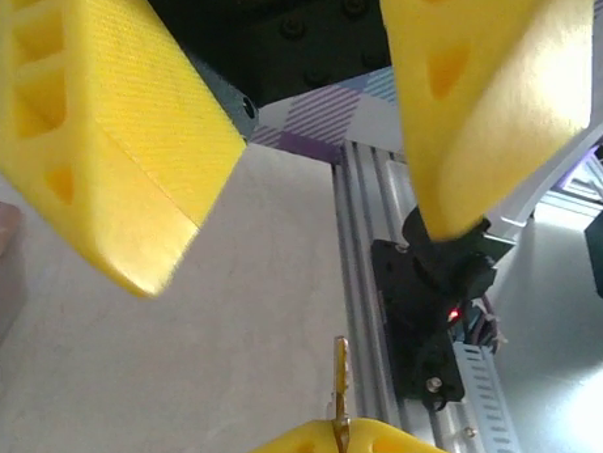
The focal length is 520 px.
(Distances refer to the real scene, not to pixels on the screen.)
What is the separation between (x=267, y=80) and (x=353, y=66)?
2.3 cm

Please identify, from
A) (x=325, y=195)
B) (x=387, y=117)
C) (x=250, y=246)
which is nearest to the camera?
(x=250, y=246)

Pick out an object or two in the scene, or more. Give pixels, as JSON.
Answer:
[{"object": "small brass-coloured key", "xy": [342, 386]}]

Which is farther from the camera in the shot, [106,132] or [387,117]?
[387,117]

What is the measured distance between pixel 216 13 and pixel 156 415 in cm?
31.9

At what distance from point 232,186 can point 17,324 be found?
26.6cm

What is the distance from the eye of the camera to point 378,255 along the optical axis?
0.571 meters

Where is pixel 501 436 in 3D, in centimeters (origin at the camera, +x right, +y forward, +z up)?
(18.3, 44.5, -19.2)

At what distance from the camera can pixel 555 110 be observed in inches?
2.59

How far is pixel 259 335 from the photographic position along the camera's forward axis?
1.476ft

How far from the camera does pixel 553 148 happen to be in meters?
0.069

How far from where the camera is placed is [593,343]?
585 mm

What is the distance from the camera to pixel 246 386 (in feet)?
1.341

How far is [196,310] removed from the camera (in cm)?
44.9

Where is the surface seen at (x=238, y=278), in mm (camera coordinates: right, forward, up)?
(-59, 492, -50)

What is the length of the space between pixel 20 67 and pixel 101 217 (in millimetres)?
31

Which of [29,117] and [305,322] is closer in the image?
[29,117]

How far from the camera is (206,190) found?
0.105 meters
